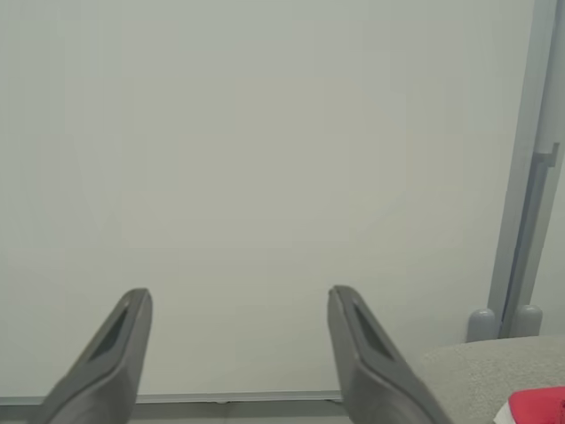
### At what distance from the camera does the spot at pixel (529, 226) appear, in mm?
704 mm

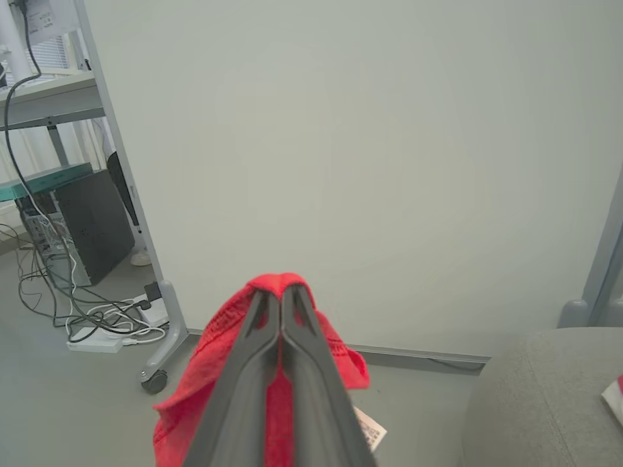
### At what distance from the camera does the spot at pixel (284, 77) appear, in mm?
604 mm

